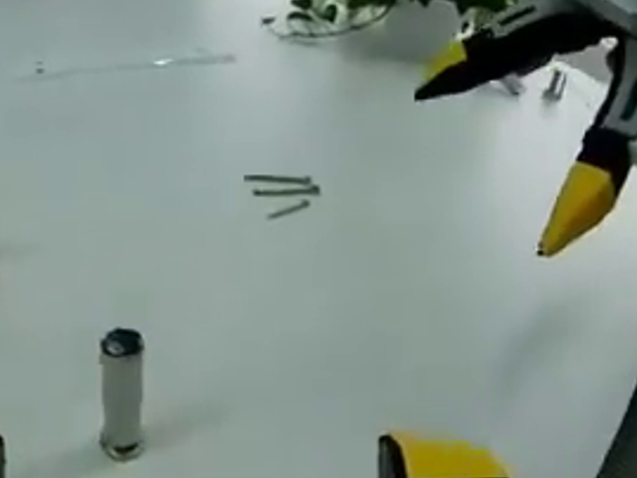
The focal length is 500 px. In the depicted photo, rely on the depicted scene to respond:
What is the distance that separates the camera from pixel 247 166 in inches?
15.16

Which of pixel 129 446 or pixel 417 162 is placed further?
pixel 417 162

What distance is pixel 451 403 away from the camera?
0.802 ft

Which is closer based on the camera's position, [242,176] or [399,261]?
[399,261]

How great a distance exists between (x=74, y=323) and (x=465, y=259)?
0.267m

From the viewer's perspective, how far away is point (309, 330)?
0.261m

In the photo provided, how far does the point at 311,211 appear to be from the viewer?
35.5 centimetres

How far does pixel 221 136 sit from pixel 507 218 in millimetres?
266

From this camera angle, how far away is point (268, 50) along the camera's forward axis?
69.4 cm

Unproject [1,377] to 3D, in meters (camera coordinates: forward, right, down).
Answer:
(0.180, -0.134, 0.063)

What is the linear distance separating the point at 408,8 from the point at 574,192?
2.279 feet

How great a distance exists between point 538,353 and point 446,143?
311mm

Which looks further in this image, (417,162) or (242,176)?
(417,162)

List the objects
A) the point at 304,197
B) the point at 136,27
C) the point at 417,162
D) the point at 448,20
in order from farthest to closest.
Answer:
the point at 448,20, the point at 136,27, the point at 417,162, the point at 304,197

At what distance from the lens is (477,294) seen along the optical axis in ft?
1.071

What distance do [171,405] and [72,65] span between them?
1.485 ft

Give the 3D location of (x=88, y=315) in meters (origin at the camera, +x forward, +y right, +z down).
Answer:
(0.224, -0.110, 0.039)

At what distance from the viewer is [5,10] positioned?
0.664 meters

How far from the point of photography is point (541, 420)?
0.249 meters

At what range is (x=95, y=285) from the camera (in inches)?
9.53

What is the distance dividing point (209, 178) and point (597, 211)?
0.262m

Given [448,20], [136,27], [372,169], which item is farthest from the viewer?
[448,20]

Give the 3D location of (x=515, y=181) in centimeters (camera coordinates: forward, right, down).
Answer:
(51.4, 21.7, -5.9)
